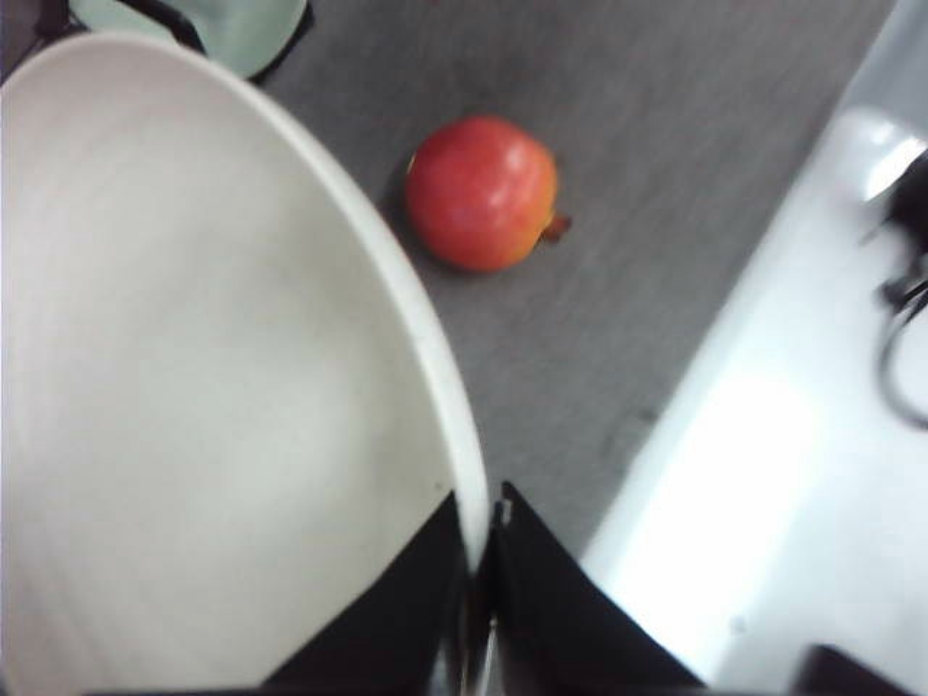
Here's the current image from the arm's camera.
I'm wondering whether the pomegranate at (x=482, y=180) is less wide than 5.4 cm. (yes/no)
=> No
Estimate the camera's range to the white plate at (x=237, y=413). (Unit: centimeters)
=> Approximately 16.2 cm.
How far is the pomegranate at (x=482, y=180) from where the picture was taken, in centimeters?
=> Somewhere near 32.1 cm.
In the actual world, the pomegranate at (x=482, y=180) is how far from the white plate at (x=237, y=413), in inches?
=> They're about 7.7 in apart.
